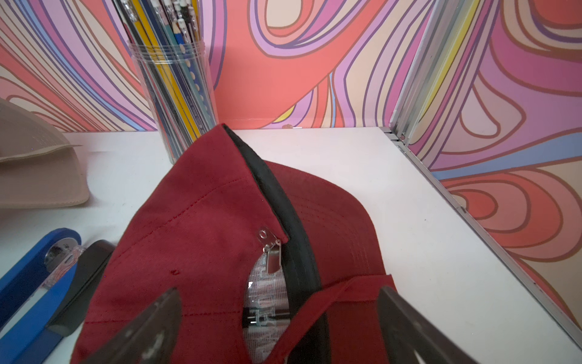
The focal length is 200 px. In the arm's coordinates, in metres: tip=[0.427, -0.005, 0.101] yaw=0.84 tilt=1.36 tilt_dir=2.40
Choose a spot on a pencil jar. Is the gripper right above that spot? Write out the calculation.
Pencil jar: at (176, 94)
Where the gripper would land: (277, 357)
Error right in the picture ≈ -0.132 m
Error up in the picture ≈ 0.212 m
Picture right, in the arm's axes = (cos(yaw), sin(yaw)) = (cos(0.84), sin(0.84)) = (0.667, 0.745)
Picture up, in the arm's axes = (-sin(yaw), cos(yaw)) = (-0.745, 0.667)
Move = error right * picture right + error up * picture up = -0.132 * (0.667, 0.745) + 0.212 * (-0.745, 0.667) = (-0.246, 0.043) m
New position = tip + move = (0.427, -0.005) + (-0.246, 0.043) = (0.181, 0.038) m
Length of the move = sqrt((-0.246)^2 + 0.043^2) = 0.250 m
Lined up (within 0.02 m)? 0.250 >= 0.02, so no
